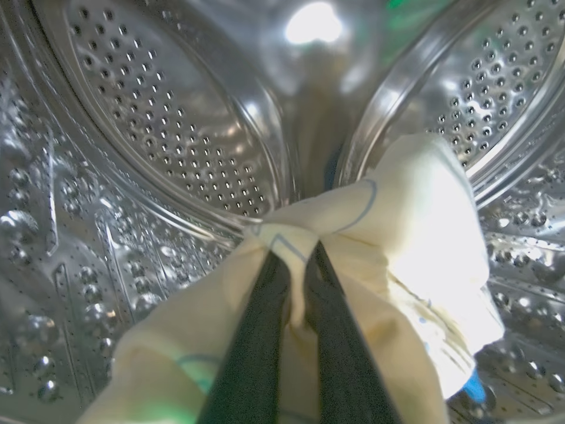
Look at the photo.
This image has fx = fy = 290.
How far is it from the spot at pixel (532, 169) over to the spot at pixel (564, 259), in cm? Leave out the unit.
8.0
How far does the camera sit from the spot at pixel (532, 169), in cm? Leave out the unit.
22.4
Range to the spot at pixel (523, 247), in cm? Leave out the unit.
21.2
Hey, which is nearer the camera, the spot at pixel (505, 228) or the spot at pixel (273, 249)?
spot at pixel (273, 249)
